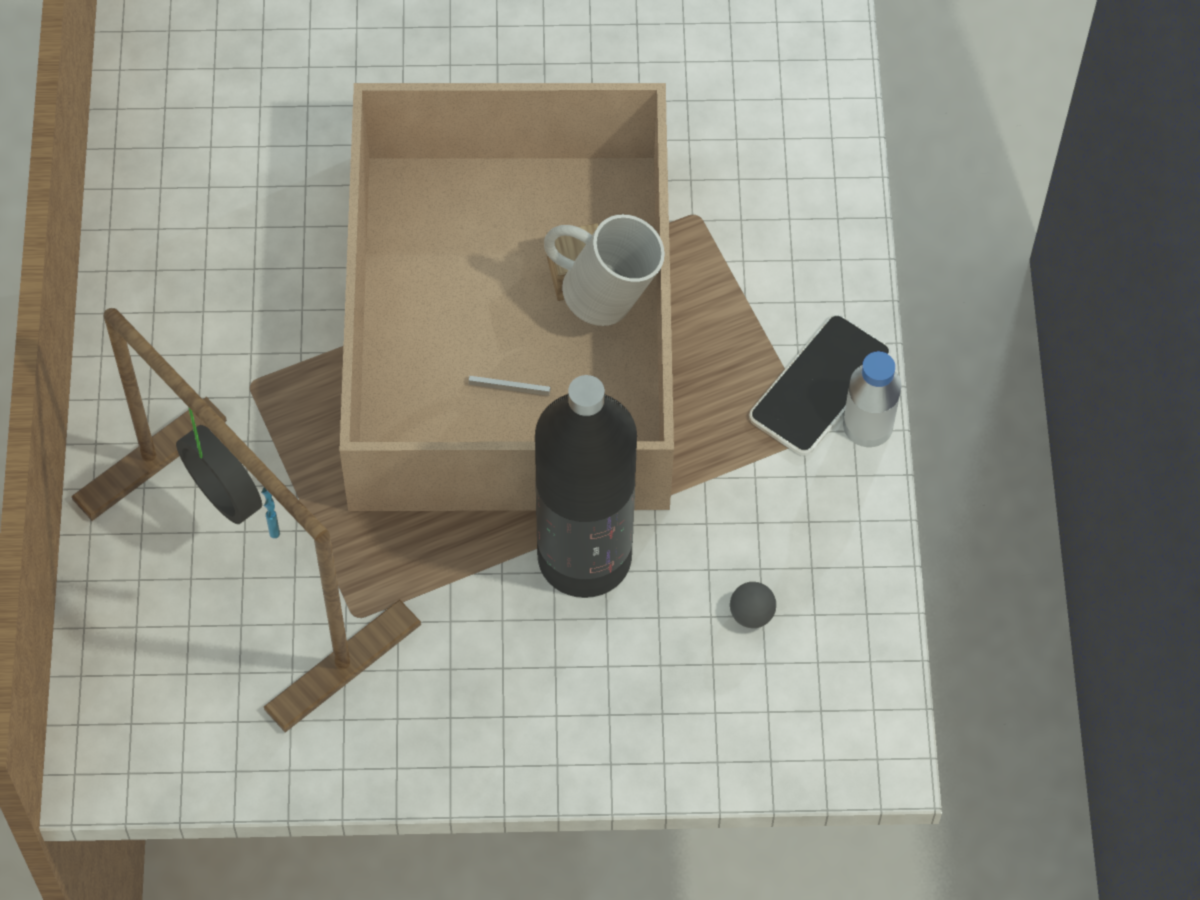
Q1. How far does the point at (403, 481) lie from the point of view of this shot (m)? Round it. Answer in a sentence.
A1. The point at (403, 481) is at a depth of 2.7 m.

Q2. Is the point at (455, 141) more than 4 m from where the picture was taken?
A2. no

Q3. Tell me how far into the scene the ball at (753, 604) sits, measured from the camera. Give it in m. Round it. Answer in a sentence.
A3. As far as I can tell, the ball at (753, 604) is 2.7 m from the camera.

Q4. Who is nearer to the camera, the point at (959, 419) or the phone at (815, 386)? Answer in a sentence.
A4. Of the point at (959, 419) and the phone at (815, 386), the shallower in depth is the phone at (815, 386).

